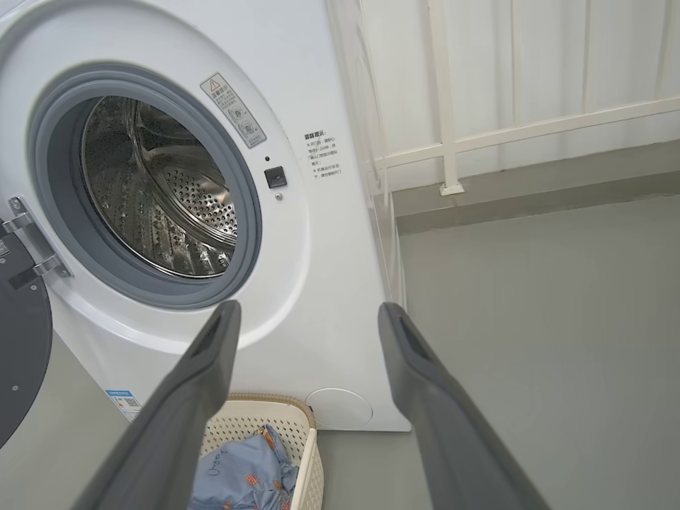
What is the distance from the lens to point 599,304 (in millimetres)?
724

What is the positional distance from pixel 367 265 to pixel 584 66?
3.214 ft

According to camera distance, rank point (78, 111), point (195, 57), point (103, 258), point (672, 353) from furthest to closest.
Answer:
1. point (672, 353)
2. point (103, 258)
3. point (78, 111)
4. point (195, 57)

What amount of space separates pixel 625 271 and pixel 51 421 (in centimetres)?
132.7

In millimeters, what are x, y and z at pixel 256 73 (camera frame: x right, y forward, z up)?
(-78, 318, 169)

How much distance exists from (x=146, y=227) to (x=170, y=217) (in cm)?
6.7

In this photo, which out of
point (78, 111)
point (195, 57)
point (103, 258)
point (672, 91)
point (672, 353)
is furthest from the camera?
point (672, 91)

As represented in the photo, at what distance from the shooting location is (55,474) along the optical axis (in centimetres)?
62.0

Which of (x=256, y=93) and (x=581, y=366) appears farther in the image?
(x=581, y=366)

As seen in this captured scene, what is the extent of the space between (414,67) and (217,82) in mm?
839

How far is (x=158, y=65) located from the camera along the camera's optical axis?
332 millimetres

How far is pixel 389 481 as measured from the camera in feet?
1.677

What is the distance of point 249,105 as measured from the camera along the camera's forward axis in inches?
13.53

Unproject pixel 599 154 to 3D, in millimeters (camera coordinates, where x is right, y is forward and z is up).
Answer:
(791, 1158, 310)

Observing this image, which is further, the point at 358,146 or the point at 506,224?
the point at 506,224

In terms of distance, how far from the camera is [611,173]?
1036 millimetres

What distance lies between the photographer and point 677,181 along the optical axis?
0.975 m

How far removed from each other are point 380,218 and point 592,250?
0.695 m

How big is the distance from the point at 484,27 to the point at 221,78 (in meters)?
0.910

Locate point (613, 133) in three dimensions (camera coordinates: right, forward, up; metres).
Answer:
(0.814, 1.127, 0.364)

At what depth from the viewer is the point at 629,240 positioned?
2.873ft

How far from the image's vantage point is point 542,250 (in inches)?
36.22

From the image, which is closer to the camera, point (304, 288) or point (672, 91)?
point (304, 288)
